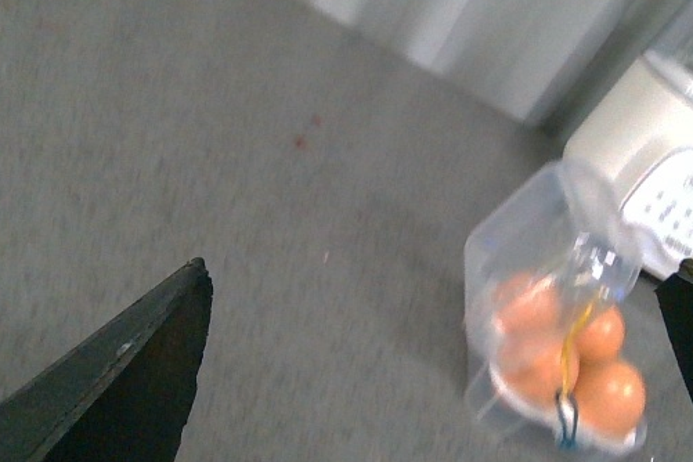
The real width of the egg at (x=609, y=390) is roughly 1.4 inches.
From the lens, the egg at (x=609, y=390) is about 11.3 inches away.
